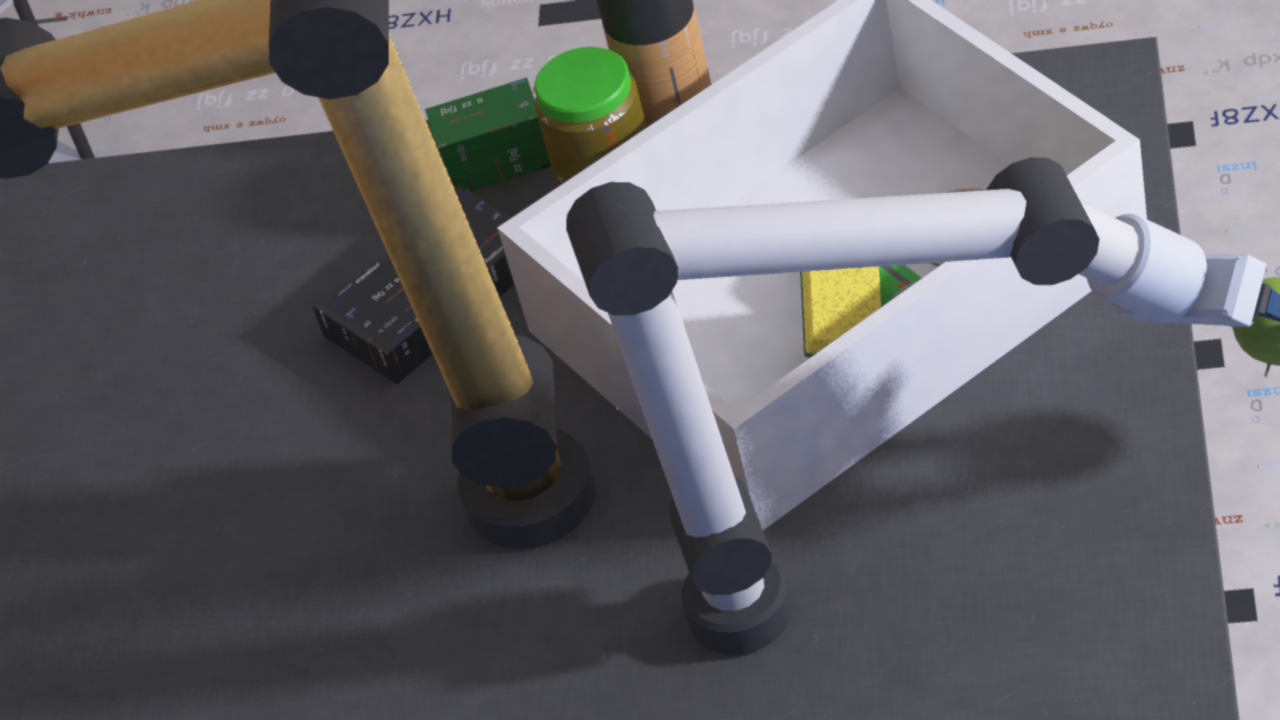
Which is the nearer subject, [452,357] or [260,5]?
[260,5]

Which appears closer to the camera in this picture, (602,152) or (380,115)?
(380,115)

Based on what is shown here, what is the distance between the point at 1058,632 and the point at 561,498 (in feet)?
1.278

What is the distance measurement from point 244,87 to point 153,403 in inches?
62.68

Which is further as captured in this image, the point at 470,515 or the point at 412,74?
the point at 412,74

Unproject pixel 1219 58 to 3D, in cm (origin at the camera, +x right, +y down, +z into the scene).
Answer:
(70.5, -36.7, 378.6)

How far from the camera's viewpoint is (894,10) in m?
2.557

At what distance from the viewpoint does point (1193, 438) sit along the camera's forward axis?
2.322 m

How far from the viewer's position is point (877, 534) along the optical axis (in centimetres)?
231.5

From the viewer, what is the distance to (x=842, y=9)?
2534mm

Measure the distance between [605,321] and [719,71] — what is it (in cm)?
162.6

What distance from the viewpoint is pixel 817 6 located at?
3.984 meters

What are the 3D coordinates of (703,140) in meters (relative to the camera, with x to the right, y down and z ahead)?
(0.051, -0.177, 2.511)

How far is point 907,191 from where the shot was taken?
2546 millimetres

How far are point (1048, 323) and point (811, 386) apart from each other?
0.246 metres

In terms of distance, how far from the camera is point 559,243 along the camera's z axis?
2470mm

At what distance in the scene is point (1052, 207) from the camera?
2.055m
